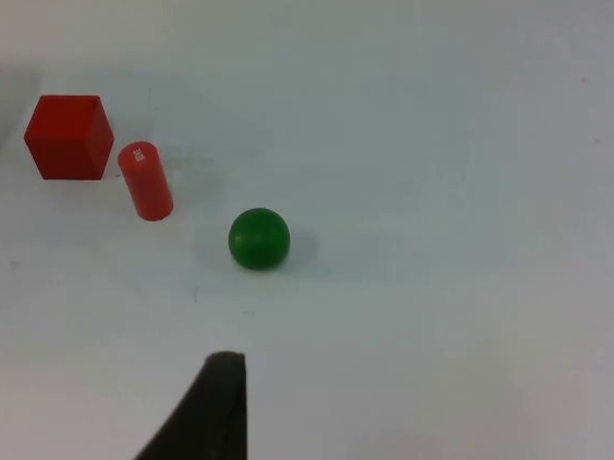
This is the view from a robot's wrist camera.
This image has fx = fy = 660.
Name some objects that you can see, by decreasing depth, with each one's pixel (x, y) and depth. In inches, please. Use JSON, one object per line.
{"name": "red cube", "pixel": [66, 137], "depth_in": 19.9}
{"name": "red cylinder", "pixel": [139, 163], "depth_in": 18.4}
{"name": "green ball", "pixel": [259, 237], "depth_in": 17.8}

